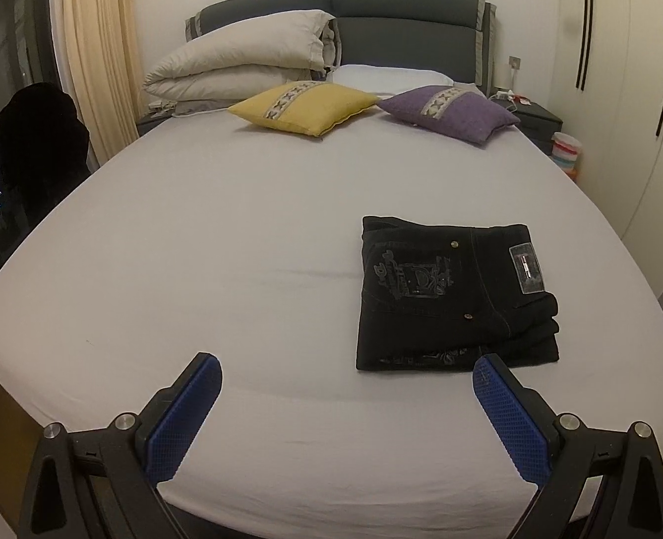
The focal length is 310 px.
Comparing the surface at 549,173 with the surface at 244,213, the nearer to the camera is the surface at 244,213.
Measured from the camera, the surface at 398,393 is 25.3 centimetres away.
Taking the surface at 341,235 as the reference, the surface at 556,83 is farther away by 101.2 centimetres.
From the look of it, the surface at 572,405 is 20.8 centimetres from the camera.
Looking through the camera, the surface at 436,41 is about 143.8 centimetres away.
